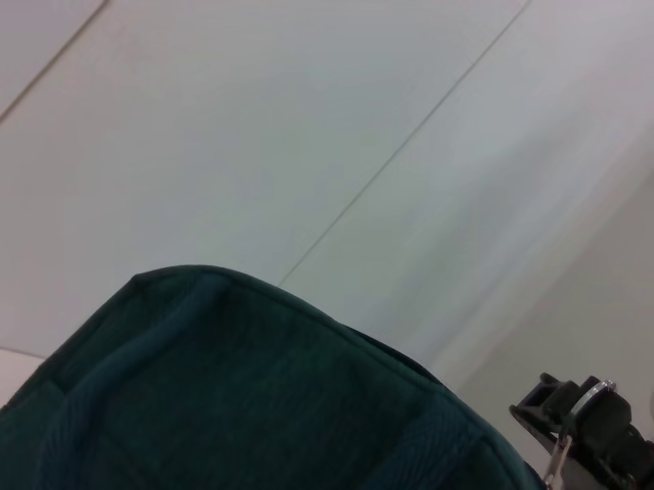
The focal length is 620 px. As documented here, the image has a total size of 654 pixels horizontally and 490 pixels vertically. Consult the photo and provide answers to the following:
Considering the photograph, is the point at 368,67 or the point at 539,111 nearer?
the point at 368,67

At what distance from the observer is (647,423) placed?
5.294 ft

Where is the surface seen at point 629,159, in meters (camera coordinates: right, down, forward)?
(0.695, -0.199, 1.415)

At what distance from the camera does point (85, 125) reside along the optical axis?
407 millimetres

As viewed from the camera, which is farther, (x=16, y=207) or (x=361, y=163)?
(x=361, y=163)

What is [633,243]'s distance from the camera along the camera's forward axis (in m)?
1.69

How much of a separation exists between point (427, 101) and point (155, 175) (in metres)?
0.33

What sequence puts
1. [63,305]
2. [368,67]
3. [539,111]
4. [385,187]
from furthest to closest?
[539,111]
[385,187]
[368,67]
[63,305]

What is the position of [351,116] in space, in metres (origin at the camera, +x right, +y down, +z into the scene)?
(0.029, -0.126, 0.595)

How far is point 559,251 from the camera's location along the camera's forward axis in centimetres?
149.7

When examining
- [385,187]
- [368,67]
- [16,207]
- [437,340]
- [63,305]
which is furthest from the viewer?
[437,340]

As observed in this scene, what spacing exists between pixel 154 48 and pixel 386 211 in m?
0.41

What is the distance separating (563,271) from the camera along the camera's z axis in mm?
1662

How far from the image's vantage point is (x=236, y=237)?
22.92 inches

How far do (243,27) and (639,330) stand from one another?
1.54 meters

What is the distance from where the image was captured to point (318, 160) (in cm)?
60.1

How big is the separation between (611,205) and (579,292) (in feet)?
0.85

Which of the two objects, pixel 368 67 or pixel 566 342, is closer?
pixel 368 67

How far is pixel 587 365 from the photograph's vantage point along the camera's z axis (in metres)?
1.66

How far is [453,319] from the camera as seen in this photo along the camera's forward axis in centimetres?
122.3

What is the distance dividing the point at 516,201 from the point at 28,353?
81.7 centimetres

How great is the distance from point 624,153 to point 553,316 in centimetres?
51.7

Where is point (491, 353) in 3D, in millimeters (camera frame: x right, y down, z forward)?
(451, 281, 1657)
